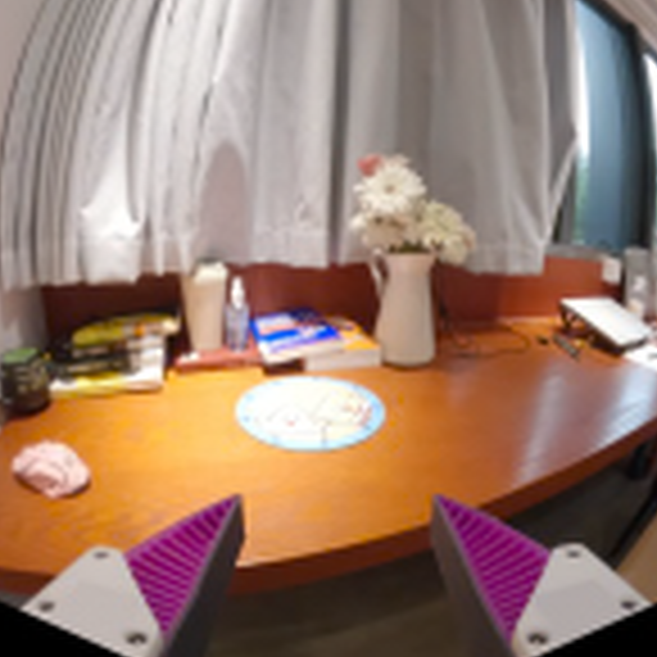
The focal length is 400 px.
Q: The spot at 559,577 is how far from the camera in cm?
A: approximately 7.6 cm
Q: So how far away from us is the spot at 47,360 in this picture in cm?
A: approximately 58.4 cm
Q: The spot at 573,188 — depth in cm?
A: approximately 102.6 cm
